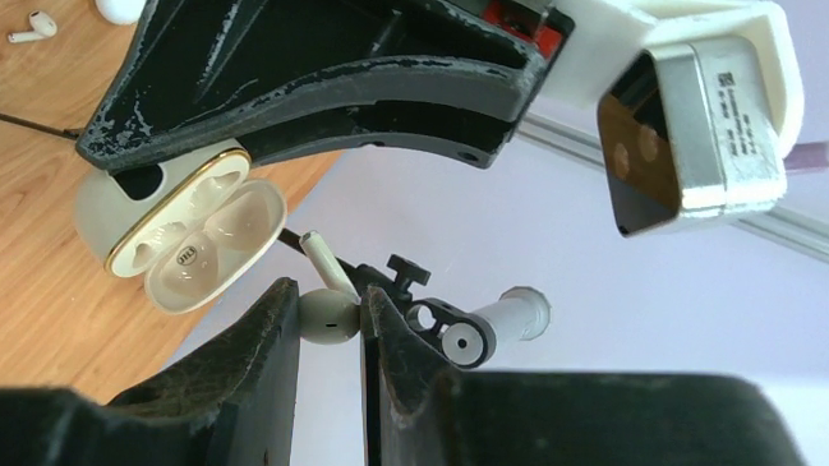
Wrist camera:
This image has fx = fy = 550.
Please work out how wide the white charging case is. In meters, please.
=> 0.051 m.
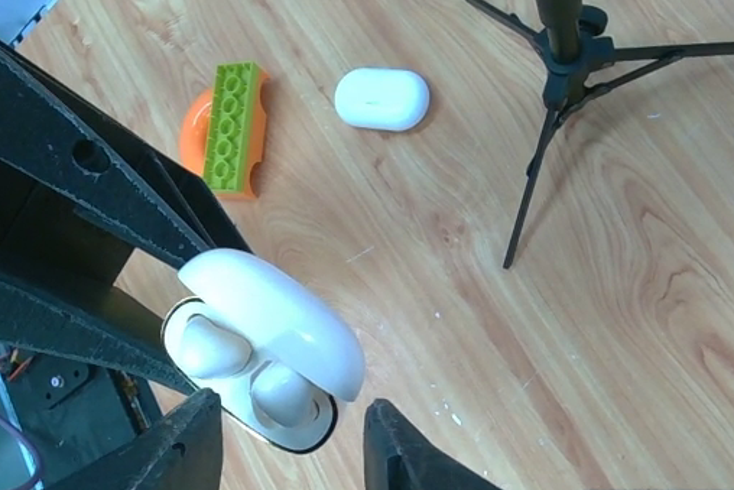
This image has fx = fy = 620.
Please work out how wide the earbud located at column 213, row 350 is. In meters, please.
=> 0.017 m.
